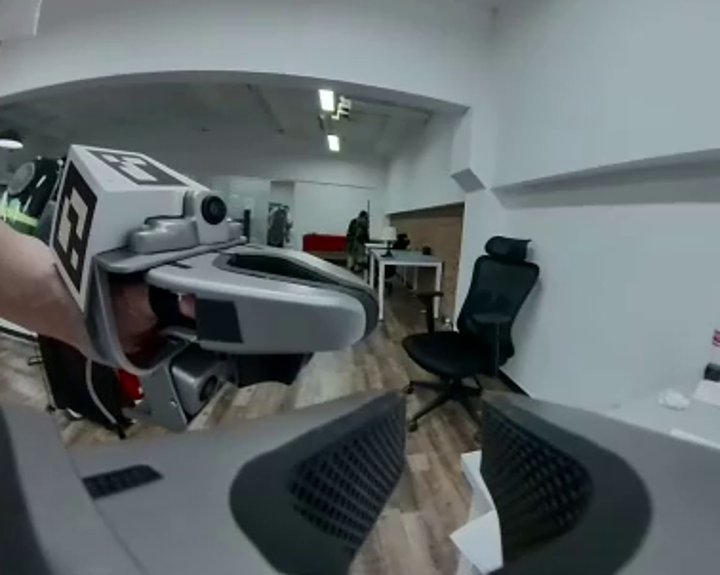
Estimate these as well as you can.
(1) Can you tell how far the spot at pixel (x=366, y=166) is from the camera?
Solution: The spot at pixel (x=366, y=166) sits 5348 millimeters from the camera.
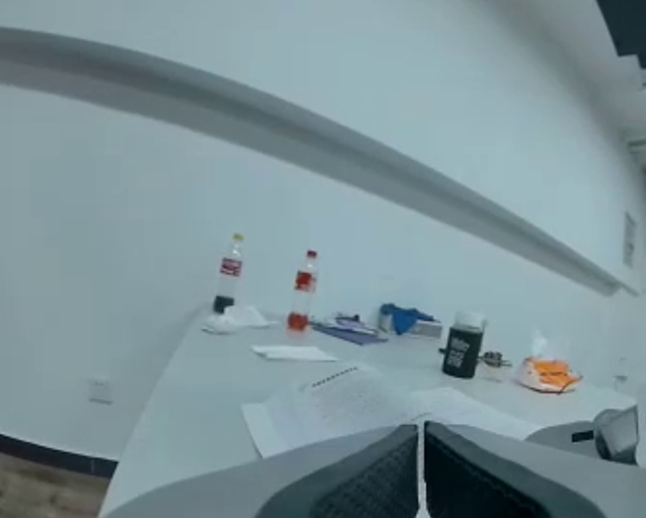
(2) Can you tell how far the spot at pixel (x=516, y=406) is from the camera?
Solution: The spot at pixel (x=516, y=406) sits 432 millimeters from the camera.
